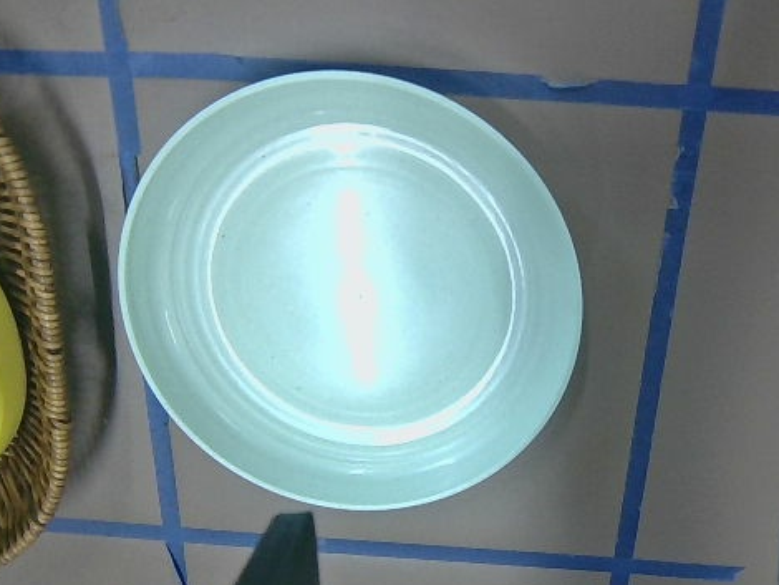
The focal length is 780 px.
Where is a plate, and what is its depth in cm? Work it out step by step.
Position in the image: (352, 285)
Edges: (120, 290), (580, 290)
Apparent size = 580 − 120 = 460 px
True size ≈ 19.5 cm
Distance from the camera = focal length × true size / apparent size = 780 × 19.5 / 460 = 33.1 cm
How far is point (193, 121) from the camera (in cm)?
30.0
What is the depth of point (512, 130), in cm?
32.2
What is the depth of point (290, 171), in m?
0.325
